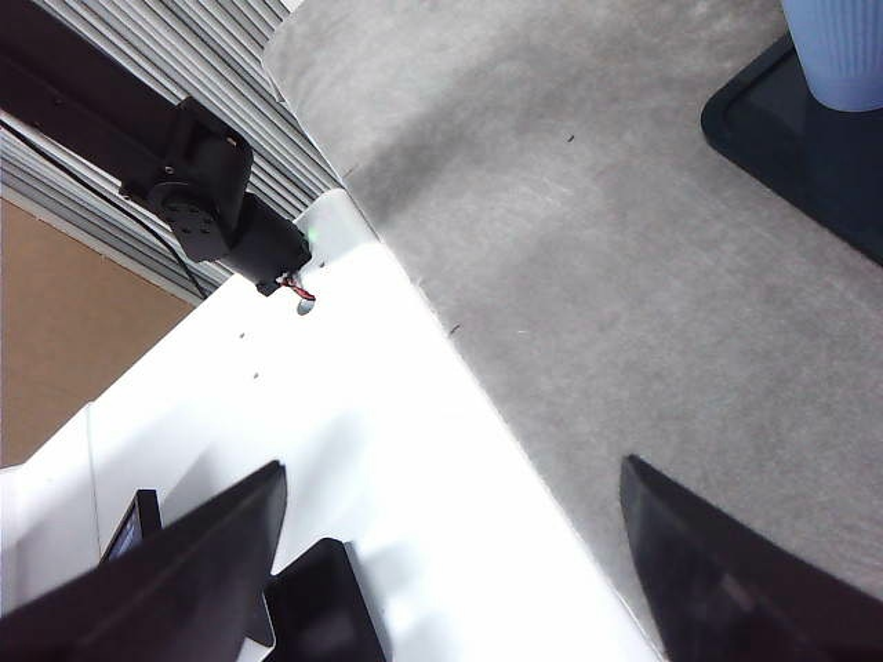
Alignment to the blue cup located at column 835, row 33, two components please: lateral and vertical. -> Right by 17.4 cm / up by 9.5 cm.
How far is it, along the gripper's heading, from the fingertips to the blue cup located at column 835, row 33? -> 20.9 cm.
